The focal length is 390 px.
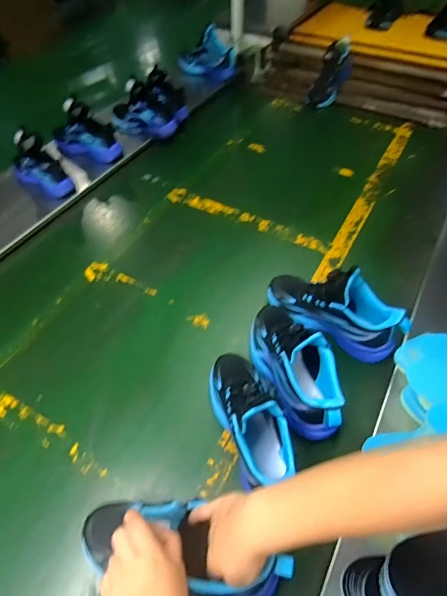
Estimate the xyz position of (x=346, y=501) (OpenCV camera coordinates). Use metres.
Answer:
(0.095, 0.157, 0.303)

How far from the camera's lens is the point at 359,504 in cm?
29.7

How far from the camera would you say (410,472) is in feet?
0.905

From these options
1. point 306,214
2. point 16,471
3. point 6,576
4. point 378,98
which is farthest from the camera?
point 378,98

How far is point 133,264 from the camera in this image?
821mm

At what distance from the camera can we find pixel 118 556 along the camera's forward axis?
36.6cm

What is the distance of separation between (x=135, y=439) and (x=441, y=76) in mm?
1461

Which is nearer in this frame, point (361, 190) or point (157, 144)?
point (361, 190)

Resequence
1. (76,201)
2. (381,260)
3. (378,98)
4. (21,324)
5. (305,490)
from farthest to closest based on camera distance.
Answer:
(378,98), (76,201), (381,260), (21,324), (305,490)

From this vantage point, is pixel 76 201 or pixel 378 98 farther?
pixel 378 98

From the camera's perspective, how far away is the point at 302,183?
1110 millimetres

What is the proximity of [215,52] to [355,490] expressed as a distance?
1398 mm

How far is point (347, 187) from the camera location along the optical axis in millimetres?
1003

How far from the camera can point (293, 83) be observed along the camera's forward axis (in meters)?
1.343

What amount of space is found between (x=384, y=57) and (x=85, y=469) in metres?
1.701

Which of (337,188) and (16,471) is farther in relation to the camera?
(337,188)

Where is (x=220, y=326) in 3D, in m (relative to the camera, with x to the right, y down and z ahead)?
(-0.005, 0.051, 0.714)

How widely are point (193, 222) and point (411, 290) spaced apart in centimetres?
47.9

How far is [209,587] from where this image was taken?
38.8 cm

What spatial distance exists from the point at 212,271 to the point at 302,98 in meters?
0.849

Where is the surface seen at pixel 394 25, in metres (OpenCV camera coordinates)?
(0.646, -1.027, 1.476)

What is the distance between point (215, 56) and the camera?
1305mm

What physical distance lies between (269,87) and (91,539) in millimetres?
1460
